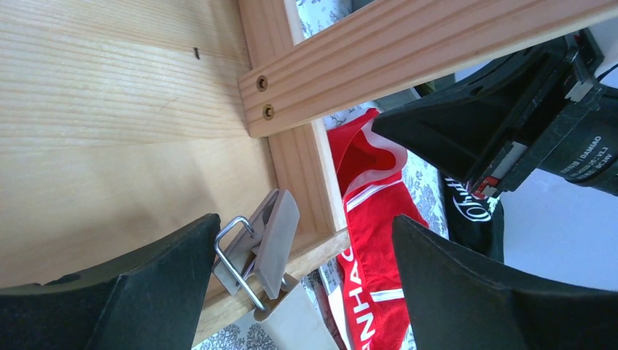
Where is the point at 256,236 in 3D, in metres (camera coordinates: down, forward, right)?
(0.028, 0.150, -0.026)

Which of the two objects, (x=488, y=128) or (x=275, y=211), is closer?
(x=275, y=211)

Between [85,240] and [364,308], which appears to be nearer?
[85,240]

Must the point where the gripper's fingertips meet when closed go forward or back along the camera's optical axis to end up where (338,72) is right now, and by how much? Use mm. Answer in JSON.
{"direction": "forward", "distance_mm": 32}

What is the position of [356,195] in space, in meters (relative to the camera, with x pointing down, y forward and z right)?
(0.018, 0.319, 0.046)

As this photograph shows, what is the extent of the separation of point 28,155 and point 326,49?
0.156 metres

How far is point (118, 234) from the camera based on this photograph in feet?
0.521

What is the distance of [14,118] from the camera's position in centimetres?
13.5

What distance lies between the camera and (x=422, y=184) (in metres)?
0.521

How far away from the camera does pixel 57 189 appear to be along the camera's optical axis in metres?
0.142

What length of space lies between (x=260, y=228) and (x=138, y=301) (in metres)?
0.077

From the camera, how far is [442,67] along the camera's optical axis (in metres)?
0.146

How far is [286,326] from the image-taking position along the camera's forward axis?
0.167 meters

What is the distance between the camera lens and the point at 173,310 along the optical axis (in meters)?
0.099

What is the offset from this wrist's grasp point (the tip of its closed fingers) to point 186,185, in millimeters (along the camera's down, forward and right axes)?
(-15, 43, -74)

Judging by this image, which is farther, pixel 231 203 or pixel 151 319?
pixel 231 203

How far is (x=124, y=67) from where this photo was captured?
0.174 meters

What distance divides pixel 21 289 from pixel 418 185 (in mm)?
503

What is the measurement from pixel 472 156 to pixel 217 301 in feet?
0.613

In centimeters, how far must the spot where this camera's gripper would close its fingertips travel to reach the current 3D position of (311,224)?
8.5

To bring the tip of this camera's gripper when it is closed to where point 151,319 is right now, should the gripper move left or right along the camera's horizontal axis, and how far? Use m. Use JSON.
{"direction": "left", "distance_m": 0.041}

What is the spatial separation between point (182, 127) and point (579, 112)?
0.724 feet

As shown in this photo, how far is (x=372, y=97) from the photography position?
177 mm

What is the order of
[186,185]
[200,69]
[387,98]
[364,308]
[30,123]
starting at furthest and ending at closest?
[387,98], [364,308], [200,69], [186,185], [30,123]

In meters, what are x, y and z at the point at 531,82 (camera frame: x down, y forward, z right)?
(-0.053, 0.172, 0.123)

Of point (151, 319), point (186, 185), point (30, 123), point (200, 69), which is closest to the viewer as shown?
point (151, 319)

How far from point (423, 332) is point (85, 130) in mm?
176
